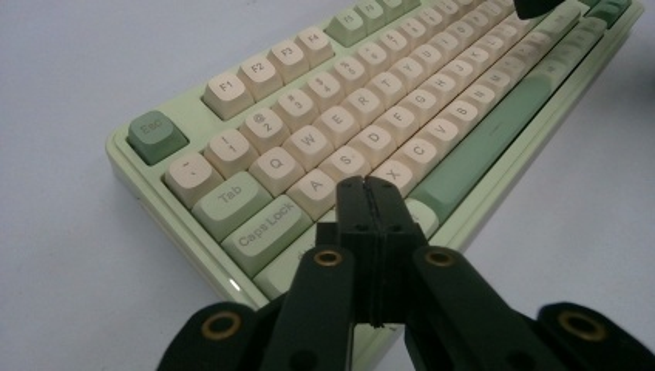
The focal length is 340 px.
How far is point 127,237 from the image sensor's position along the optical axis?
152mm

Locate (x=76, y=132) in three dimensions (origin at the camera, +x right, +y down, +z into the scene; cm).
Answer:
(-13.9, -3.0, 18.3)

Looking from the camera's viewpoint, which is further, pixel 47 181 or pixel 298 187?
pixel 47 181

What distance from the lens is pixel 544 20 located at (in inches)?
8.90

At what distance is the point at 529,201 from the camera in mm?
177

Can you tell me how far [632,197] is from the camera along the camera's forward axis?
18.3 centimetres

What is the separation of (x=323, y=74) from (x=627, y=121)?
203mm

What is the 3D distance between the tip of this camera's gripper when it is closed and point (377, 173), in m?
0.04

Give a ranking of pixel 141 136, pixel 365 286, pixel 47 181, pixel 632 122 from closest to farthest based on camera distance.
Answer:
1. pixel 365 286
2. pixel 141 136
3. pixel 47 181
4. pixel 632 122

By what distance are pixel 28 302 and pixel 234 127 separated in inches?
4.28

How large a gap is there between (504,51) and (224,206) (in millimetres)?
191

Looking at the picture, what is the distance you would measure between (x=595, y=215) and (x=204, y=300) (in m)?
0.20

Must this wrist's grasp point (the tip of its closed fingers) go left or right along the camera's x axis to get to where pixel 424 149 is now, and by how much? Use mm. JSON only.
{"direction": "right", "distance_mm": 34}

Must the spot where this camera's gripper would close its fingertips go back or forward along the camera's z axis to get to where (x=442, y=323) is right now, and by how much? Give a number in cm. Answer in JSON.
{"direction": "back", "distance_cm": 5.9}

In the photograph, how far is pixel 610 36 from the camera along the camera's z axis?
231 mm

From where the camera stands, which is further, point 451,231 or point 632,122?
point 632,122

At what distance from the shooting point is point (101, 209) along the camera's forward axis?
6.24 inches

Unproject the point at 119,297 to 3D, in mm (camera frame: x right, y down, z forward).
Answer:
(-86, 46, 137)

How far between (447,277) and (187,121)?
5.32 inches

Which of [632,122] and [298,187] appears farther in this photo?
[632,122]

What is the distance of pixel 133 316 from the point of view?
5.26 inches

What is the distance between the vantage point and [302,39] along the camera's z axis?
0.18 metres

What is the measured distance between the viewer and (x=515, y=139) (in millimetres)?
173

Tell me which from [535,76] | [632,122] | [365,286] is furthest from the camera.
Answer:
[632,122]

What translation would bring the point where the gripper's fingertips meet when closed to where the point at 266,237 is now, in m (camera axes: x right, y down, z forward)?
(-0.032, 0.012, 0.011)

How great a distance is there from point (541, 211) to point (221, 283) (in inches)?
6.31

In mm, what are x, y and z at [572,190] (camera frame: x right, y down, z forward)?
(134, 3, 182)
